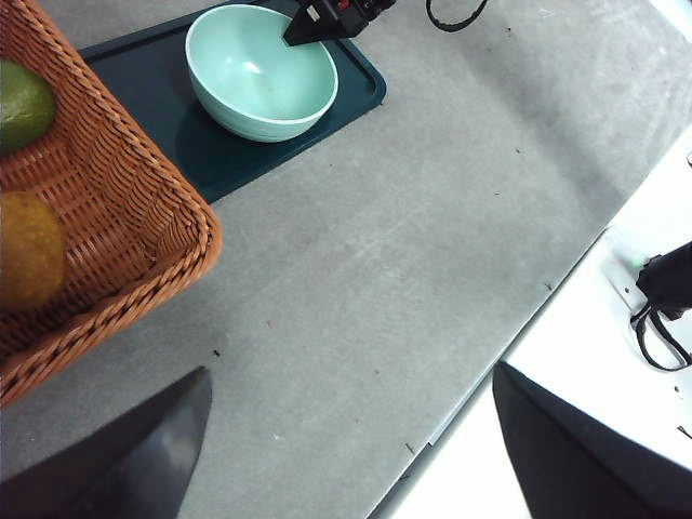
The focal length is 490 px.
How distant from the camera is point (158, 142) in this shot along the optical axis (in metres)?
0.392

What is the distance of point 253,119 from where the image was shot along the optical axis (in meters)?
0.370

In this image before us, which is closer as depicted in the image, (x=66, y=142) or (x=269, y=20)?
(x=66, y=142)

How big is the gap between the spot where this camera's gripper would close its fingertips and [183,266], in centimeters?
20.4

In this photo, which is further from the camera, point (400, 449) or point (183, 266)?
point (400, 449)

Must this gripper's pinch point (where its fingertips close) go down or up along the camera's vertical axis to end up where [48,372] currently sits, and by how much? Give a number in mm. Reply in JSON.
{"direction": "down", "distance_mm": 29}

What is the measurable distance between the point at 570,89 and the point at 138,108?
0.518m

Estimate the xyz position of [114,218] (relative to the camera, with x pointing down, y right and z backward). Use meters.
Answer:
(-0.029, -0.170, -0.349)

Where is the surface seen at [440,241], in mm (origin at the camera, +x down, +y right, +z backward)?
(-17, 81, -457)

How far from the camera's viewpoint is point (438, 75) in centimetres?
55.2

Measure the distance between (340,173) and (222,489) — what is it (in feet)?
0.891

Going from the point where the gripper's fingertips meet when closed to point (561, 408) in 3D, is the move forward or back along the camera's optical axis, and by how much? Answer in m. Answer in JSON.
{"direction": "back", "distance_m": 0.028}

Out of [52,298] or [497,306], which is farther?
[497,306]

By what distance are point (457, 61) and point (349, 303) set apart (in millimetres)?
344

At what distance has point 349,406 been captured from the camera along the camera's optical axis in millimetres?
365

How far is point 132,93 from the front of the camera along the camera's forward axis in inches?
15.76

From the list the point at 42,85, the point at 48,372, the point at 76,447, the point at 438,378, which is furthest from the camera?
the point at 438,378

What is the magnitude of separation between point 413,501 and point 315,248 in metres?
0.205

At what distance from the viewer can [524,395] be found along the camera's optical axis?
101 millimetres

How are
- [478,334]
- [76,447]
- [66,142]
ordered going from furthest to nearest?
[478,334] > [66,142] > [76,447]

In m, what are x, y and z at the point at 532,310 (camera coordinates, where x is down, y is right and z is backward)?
(0.048, 0.168, -0.463)

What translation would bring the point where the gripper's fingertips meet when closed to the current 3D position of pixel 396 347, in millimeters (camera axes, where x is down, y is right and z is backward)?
(41, 33, -274)

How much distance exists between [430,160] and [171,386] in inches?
16.72

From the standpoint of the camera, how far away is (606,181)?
582 mm

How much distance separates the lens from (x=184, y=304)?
350 millimetres

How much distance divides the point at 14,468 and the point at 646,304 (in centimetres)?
55.9

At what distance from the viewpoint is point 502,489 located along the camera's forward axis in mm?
381
